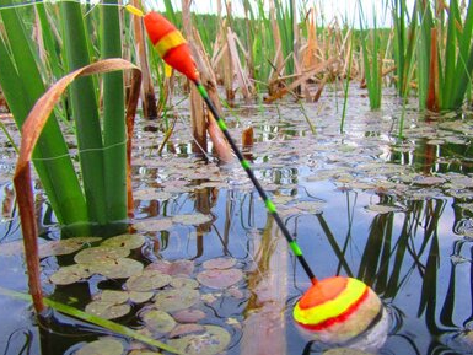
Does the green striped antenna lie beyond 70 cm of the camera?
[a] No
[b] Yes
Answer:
[a] No
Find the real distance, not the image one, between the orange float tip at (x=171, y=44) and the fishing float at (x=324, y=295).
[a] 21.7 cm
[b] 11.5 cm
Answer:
[b] 11.5 cm
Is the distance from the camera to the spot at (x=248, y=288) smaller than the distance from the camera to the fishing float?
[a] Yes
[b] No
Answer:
[b] No
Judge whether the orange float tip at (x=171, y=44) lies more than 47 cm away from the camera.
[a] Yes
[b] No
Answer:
[b] No
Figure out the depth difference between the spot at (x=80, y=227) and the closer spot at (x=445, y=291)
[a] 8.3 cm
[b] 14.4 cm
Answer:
[a] 8.3 cm
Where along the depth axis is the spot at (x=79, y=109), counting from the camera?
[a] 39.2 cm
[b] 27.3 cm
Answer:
[a] 39.2 cm
